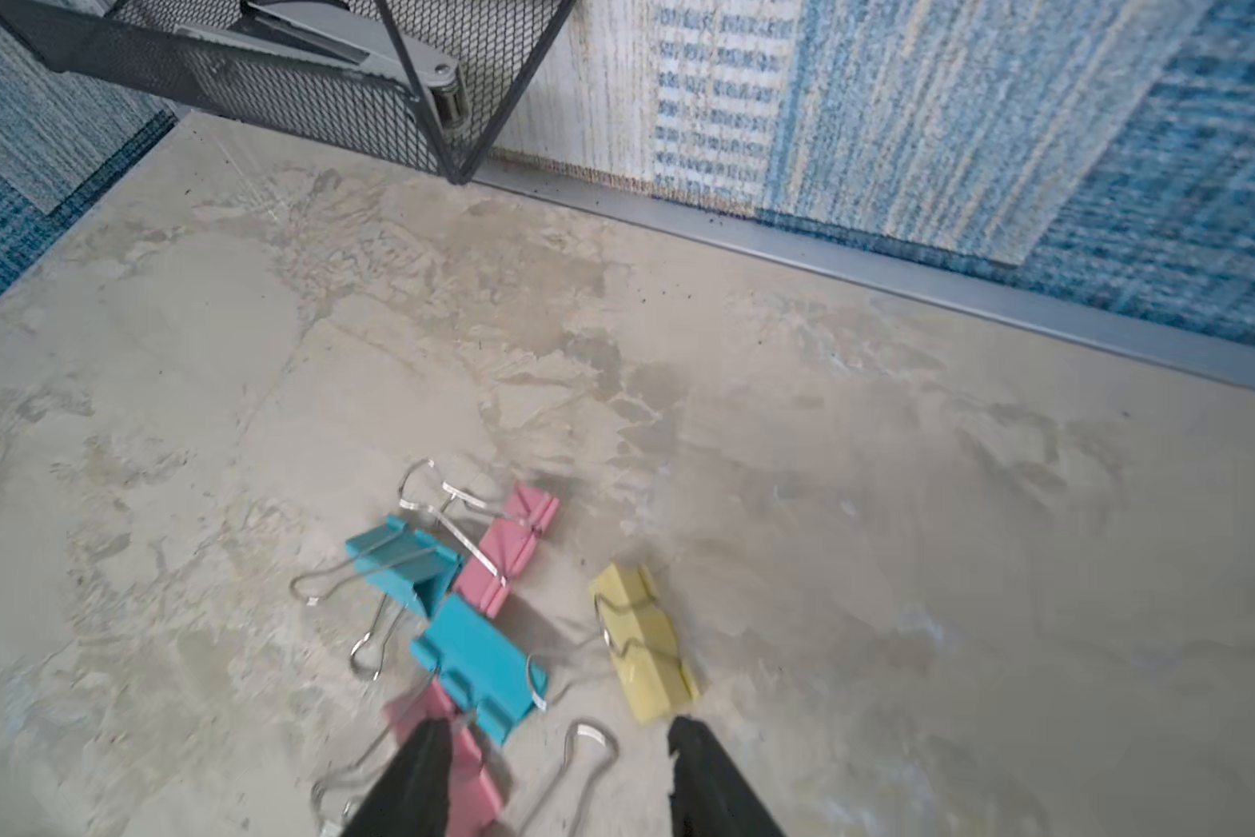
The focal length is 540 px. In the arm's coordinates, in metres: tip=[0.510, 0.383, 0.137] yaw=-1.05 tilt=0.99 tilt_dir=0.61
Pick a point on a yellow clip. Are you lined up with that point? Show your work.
Yellow clip: at (635, 622)
Spot straight below the gripper: (606, 770)
Error right in the picture ≈ 0.013 m
Error up in the picture ≈ 0.043 m
Picture right, in the arm's axes = (cos(yaw), sin(yaw)) = (cos(-1.05), sin(-1.05)) = (0.498, -0.867)
Picture up, in the arm's axes = (-sin(yaw), cos(yaw)) = (0.867, 0.498)
Move = error right × picture right + error up × picture up = 0.013 × (0.498, -0.867) + 0.043 × (0.867, 0.498) = (0.044, 0.010) m
Target = tip + move = (0.510, 0.383) + (0.044, 0.010) = (0.554, 0.393) m
Length of the move = √(0.044² + 0.010²) = 0.045 m
Lined up (within 0.02 m)? 0.045 ≥ 0.02, so no
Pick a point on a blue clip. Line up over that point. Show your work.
Blue clip: at (459, 648)
Spot straight below the gripper: (606, 770)
Error right in the picture ≈ -0.056 m
Error up in the picture ≈ 0.038 m
Picture right, in the arm's axes = (cos(yaw), sin(yaw)) = (cos(-1.05), sin(-1.05)) = (0.498, -0.867)
Picture up, in the arm's axes = (-sin(yaw), cos(yaw)) = (0.867, 0.498)
Move = error right × picture right + error up × picture up = -0.056 × (0.498, -0.867) + 0.038 × (0.867, 0.498) = (0.005, 0.067) m
Target = tip + move = (0.510, 0.383) + (0.005, 0.067) = (0.515, 0.450) m
Length of the move = √(0.005² + 0.067²) = 0.067 m
Already lined up (within 0.02 m)? 0.067 ≥ 0.02, so no
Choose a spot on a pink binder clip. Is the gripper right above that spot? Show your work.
Pink binder clip: at (512, 536)
Spot straight below the gripper: (606, 770)
Error right in the picture ≈ -0.035 m
Error up in the picture ≈ 0.079 m
Picture right, in the arm's axes = (cos(yaw), sin(yaw)) = (cos(-1.05), sin(-1.05)) = (0.498, -0.867)
Picture up, in the arm's axes = (-sin(yaw), cos(yaw)) = (0.867, 0.498)
Move = error right × picture right + error up × picture up = -0.035 × (0.498, -0.867) + 0.079 × (0.867, 0.498) = (0.051, 0.070) m
Target = tip + move = (0.510, 0.383) + (0.051, 0.070) = (0.561, 0.453) m
Length of the move = √(0.051² + 0.070²) = 0.087 m
Lined up (within 0.02 m)? 0.087 ≥ 0.02, so no
